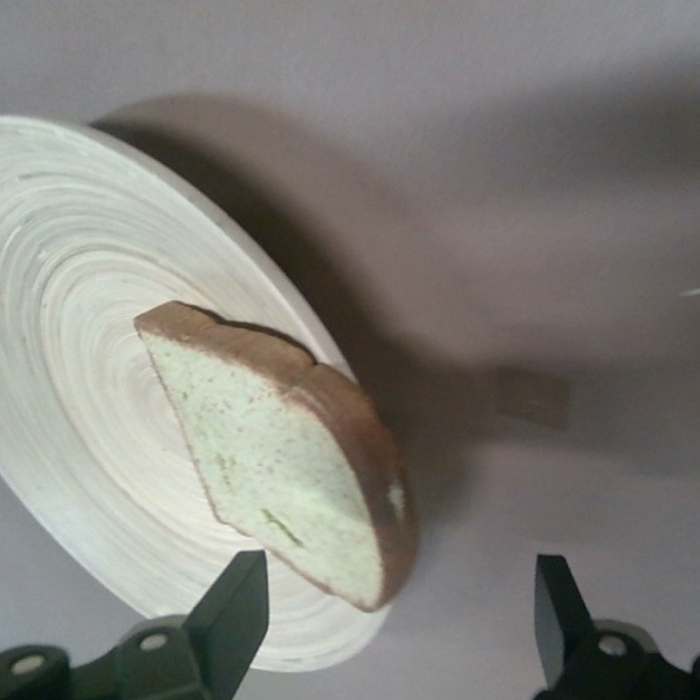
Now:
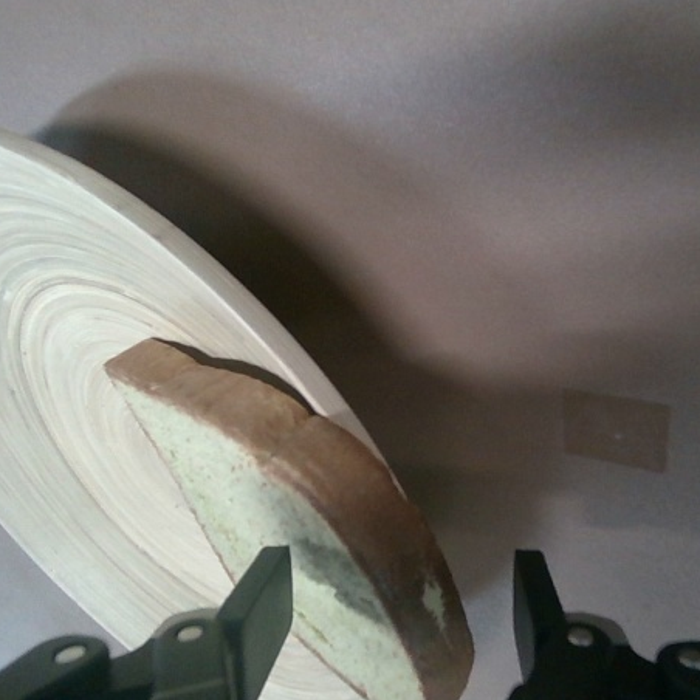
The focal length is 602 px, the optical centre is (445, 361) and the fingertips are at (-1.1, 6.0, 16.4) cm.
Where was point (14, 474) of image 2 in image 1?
[10, 414]
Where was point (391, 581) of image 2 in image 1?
[370, 478]
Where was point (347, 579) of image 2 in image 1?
[336, 479]
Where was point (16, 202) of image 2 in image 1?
[83, 181]
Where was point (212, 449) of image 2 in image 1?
[235, 386]
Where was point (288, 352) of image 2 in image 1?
[305, 315]
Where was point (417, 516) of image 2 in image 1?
[390, 437]
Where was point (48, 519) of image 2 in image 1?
[36, 457]
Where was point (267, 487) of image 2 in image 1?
[281, 411]
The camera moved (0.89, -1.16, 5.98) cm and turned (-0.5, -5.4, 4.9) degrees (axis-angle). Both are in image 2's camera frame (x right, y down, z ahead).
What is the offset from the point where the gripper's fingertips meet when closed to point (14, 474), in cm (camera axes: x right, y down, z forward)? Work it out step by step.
In image 1: (10, 414)
Lens distortion: small
Corrected for the turn = (10, 414) rotated by (0.5, 5.4, -4.9) degrees = (97, 438)
Disparity in x = 97 - 14 = 83 px
Pixels from centre = 97 - 445 = -348 px
Depth = (focal length * move right - pixels from centre * move ahead) / disparity = (602 * 0.89 - (-348) * 5.98) / 83 = (535.78 - (-2081.04)) / 83 = 2616.82 / 83 = 31.5 cm
Right of the camera ≈ -22.8 cm
Down from the camera ≈ 6.0 cm
Offset = (right, down, depth) - fingertips = (-22.8, 6.0, 31.5) - (-1.1, 6.0, 16.4) = (-21.7, 0.0, 15.1) cm
Between the fingers? no
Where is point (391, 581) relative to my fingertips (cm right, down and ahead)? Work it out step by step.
In image 1: (370, 478)
Lens distortion: small
Corrected for the turn = (370, 478) rotated by (0.5, 5.4, -4.9) degrees = (437, 475)
Disparity in y = 475 - 581 = -106 px
Pixels from centre = 475 - 361 = 114 px
Depth = (focal length * move down - pixels from centre * move ahead) / disparity = (602 * (-1.16) - 114 * 5.98) / (-106) = (-698.32 - 681.72) / (-106) = -1380.04 / (-106) = 13.0 cm
Right of the camera = (x - centre x) * depth / focal length = (391 - 445) * 13.0 / 602 = -1.2 cm
Down from the camera = (y - centre y) * depth / focal length = (581 - 361) * 13.0 / 602 = 4.8 cm
Offset = (right, down, depth) - fingertips = (-1.2, 4.8, 13.0) - (-1.1, 6.0, 16.4) = (-0.1, -1.2, -3.4) cm
Between the fingers? maybe
